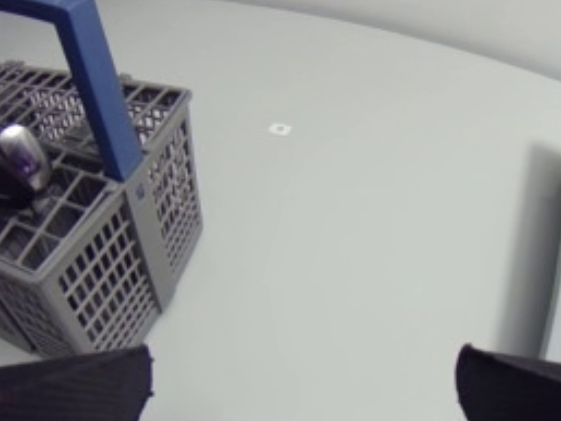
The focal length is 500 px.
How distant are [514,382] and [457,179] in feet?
1.145

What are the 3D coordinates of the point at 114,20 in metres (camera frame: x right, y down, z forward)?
(-0.238, -0.271, 0.646)

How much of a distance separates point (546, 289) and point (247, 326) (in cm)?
21.8

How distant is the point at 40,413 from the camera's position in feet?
0.219

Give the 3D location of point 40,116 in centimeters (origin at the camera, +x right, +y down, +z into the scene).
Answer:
(-14.6, -5.8, 27.3)

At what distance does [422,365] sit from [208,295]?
0.146 metres

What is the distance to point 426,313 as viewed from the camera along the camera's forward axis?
0.314 meters

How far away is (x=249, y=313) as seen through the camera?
0.316m

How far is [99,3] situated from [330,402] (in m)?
0.688

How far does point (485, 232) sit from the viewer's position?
14.36 inches

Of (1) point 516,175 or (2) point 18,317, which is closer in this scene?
(2) point 18,317

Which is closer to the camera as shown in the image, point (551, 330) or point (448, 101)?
point (551, 330)

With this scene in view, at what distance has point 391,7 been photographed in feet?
1.980

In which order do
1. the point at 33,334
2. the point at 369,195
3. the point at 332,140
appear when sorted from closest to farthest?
the point at 33,334 < the point at 369,195 < the point at 332,140

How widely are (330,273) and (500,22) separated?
1.408ft

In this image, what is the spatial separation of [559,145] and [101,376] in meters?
0.495

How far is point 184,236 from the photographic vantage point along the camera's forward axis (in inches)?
12.55

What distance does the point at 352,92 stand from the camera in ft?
1.640

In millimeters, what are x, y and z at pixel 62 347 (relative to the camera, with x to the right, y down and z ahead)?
(-115, 71, 236)

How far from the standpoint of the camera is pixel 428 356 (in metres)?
0.291

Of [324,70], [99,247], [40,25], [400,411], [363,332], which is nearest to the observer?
[99,247]

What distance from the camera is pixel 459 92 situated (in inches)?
20.13

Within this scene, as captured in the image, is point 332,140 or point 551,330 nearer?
point 551,330
